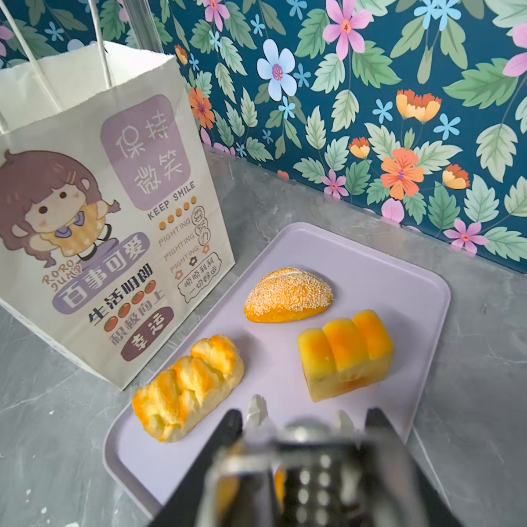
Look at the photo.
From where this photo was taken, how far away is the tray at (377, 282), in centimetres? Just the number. 42.3
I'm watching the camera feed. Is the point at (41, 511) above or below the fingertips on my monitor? below
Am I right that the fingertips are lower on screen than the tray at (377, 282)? yes
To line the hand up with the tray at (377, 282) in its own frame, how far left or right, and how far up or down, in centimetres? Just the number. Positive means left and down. (-11.2, 13.7)
